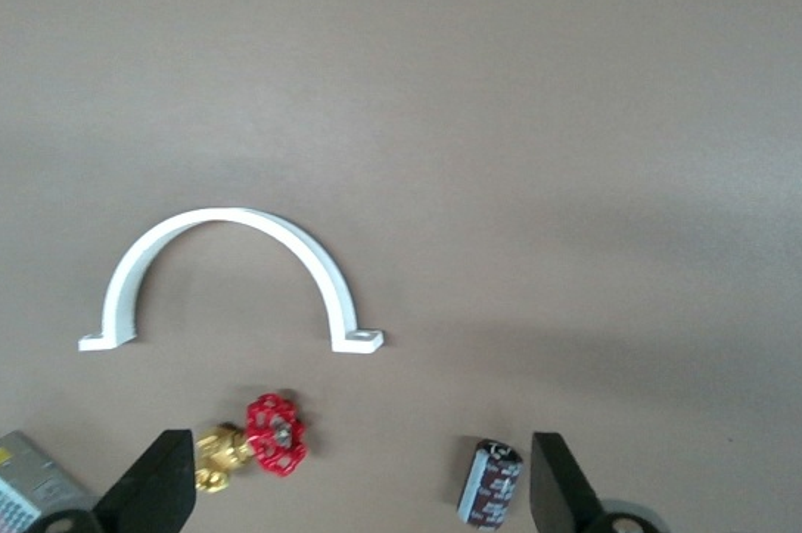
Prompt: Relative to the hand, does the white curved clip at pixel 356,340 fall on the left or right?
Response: Left, I think.

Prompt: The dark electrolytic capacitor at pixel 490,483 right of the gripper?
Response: yep

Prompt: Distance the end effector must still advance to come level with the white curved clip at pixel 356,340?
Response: 18.8 cm from the fingertips.

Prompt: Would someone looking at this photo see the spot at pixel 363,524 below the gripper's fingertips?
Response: Yep.

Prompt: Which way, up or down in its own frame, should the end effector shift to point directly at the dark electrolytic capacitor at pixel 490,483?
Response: Go down.

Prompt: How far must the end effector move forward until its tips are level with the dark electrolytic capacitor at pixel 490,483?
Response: Approx. 17.4 cm.

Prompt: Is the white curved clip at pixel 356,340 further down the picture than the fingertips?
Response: Nope.

